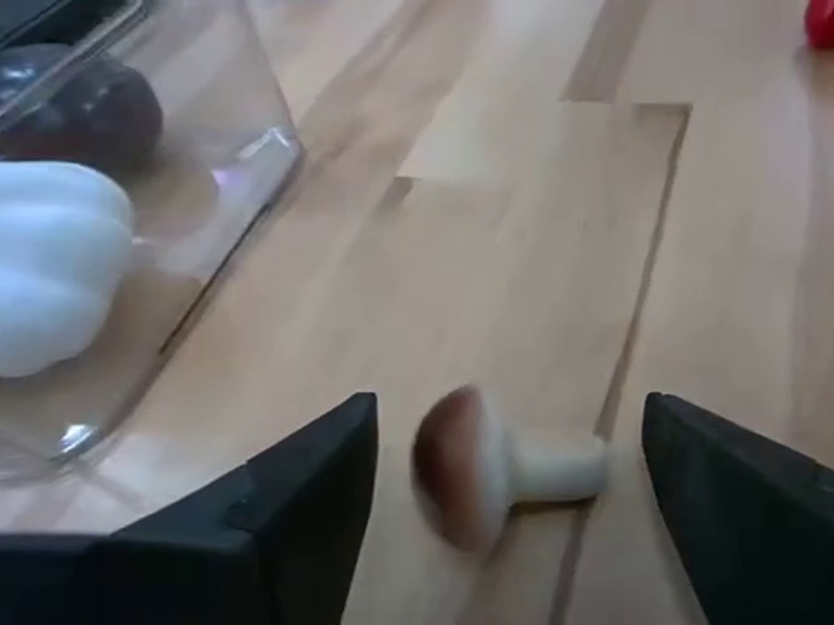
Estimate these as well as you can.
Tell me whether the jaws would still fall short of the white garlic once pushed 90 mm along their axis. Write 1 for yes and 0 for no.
0
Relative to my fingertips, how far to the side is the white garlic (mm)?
left: 127 mm
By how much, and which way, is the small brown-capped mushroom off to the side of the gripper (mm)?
left: 4 mm
